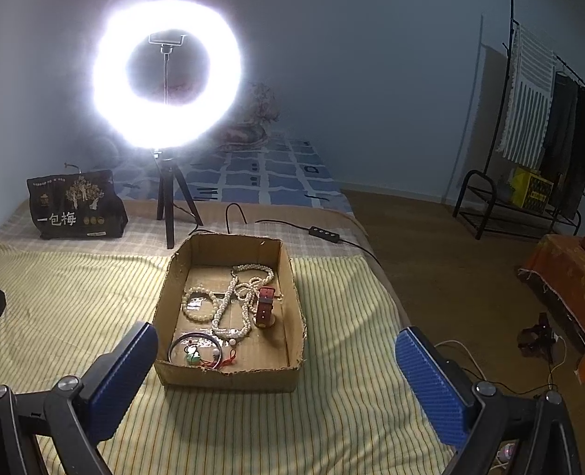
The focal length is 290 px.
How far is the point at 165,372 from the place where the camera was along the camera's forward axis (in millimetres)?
262

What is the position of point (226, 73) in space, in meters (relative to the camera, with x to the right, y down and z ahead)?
(-0.112, -0.292, 0.441)

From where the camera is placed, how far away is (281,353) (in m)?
0.358

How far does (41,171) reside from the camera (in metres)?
0.657

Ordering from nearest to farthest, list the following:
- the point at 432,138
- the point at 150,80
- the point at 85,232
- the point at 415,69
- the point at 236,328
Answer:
the point at 236,328 → the point at 150,80 → the point at 85,232 → the point at 415,69 → the point at 432,138

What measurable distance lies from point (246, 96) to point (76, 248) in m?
0.956

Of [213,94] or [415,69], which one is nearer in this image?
[213,94]

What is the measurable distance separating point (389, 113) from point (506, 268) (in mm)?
1238

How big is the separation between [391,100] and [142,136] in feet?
5.592

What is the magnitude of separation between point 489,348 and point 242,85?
1490 millimetres

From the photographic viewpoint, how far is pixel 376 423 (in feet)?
0.920

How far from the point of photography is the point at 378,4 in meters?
1.326

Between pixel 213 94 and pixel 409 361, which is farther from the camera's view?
pixel 213 94

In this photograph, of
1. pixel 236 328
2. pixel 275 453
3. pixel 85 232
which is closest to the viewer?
pixel 275 453

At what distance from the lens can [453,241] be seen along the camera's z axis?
1530 mm

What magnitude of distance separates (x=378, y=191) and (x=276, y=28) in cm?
131.9

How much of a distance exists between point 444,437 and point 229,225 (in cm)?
62.3

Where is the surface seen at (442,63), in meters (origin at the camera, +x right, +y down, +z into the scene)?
(1.062, -1.201, 1.529)

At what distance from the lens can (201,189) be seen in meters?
0.855

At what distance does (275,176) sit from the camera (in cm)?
105.0

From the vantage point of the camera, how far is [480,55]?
146.6cm

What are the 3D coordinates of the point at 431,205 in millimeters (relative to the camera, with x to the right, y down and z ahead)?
(1059, -243, 2002)

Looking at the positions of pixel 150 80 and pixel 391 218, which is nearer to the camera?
pixel 150 80
